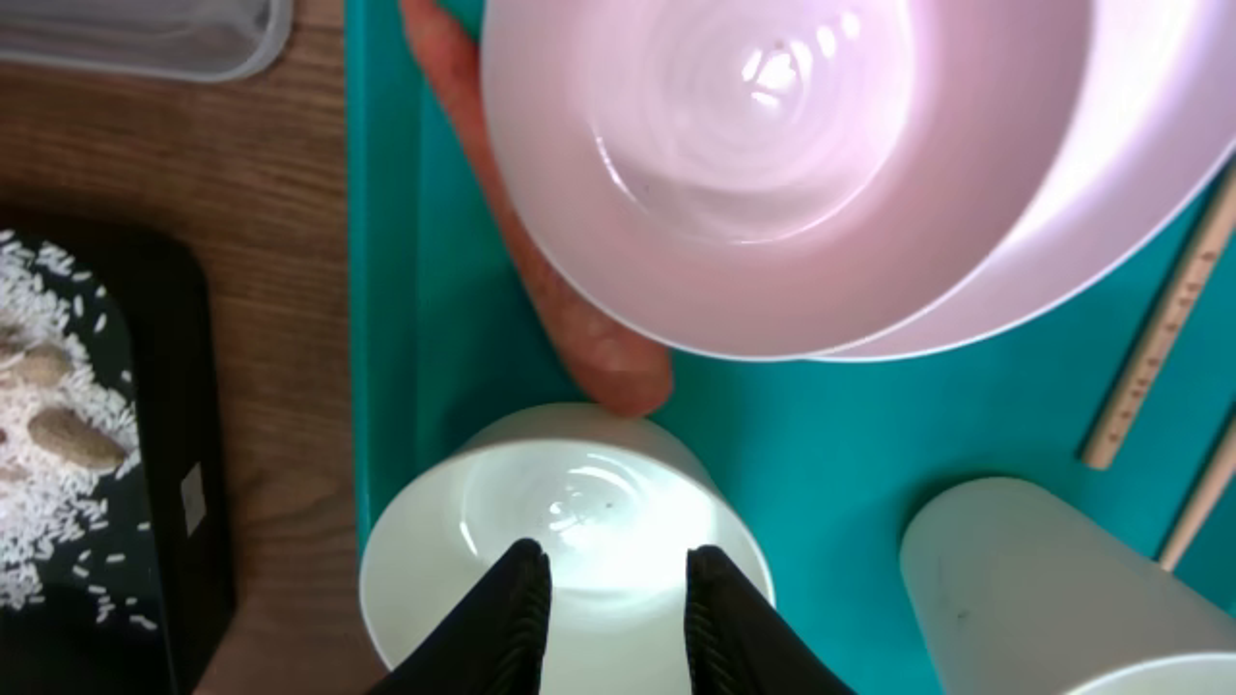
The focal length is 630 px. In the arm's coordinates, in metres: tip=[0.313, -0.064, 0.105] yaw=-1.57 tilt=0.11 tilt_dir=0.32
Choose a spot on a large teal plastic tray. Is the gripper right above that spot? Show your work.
Large teal plastic tray: at (831, 443)
Spot straight below the gripper: (627, 372)
Gap right in the picture ≈ 0.068 m
Gap up in the picture ≈ -0.035 m
Picture right, in the arm's axes = (cos(yaw), sin(yaw)) = (cos(-1.57), sin(-1.57)) = (0.001, -1.000)
Picture up, in the arm's axes = (-sin(yaw), cos(yaw)) = (1.000, 0.001)
Move = gap right × picture right + gap up × picture up = 0.068 × (0.001, -1.000) + (-0.035) × (1.000, 0.001) = (-0.035, -0.068) m
Target = tip + move = (0.313, -0.064) + (-0.035, -0.068) = (0.278, -0.132) m
Distance to move = √((-0.035)² + (-0.068)²) = 0.076 m
Lined up (within 0.02 m)? 0.076 ≥ 0.02, so no
